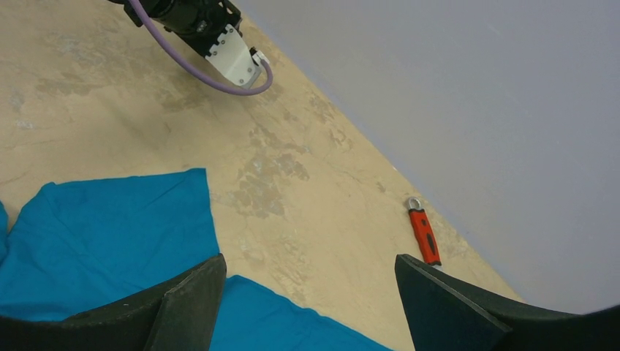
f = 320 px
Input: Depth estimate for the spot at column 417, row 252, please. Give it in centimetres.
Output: About 56.3 cm
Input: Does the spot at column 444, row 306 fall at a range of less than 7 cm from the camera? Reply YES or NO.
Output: NO
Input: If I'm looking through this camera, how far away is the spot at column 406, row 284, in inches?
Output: About 5.0 in
